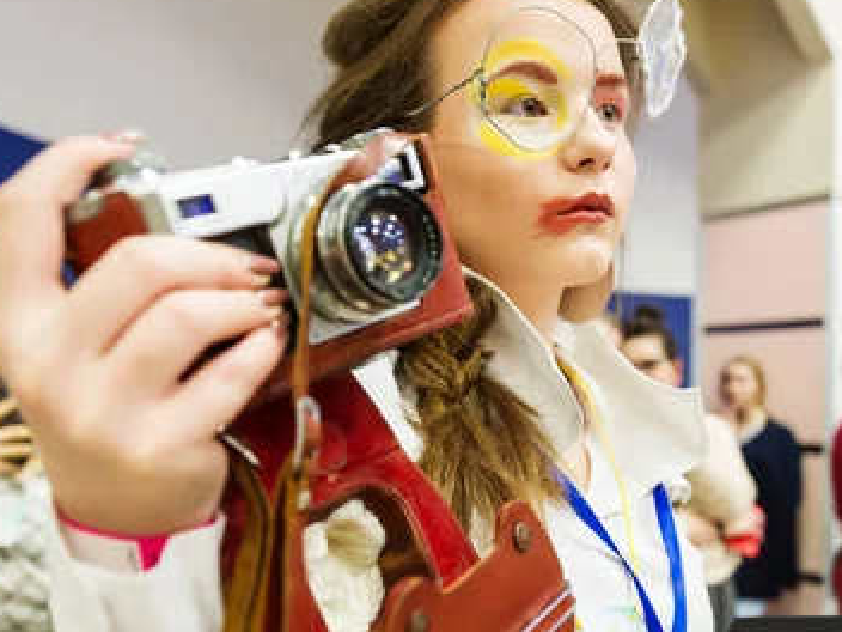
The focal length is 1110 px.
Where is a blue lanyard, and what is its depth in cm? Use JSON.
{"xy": [656, 628], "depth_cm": 60.5}
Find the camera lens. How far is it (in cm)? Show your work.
Position in the image: (374, 250)
Endpoints: (338, 319), (410, 190)
Span in the image = √((410 − 338)² + (319 − 190)²) = 148 px
Actual span ≈ 5.4 cm
Distance = focal length × actual span ÷ span in the image = 1110 × 5.4 ÷ 148 = 40.5 cm
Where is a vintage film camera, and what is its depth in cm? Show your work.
Position in the image: (269, 216)
Endpoints: (92, 192), (460, 274)
Span in the image = √((460 − 92)² + (274 − 192)²) = 377 px
Actual span ≈ 14.0 cm
Distance = focal length × actual span ÷ span in the image = 1110 × 14.0 ÷ 377 = 41.2 cm
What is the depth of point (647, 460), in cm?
68.4
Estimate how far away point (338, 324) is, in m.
0.42
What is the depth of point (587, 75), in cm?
61.1
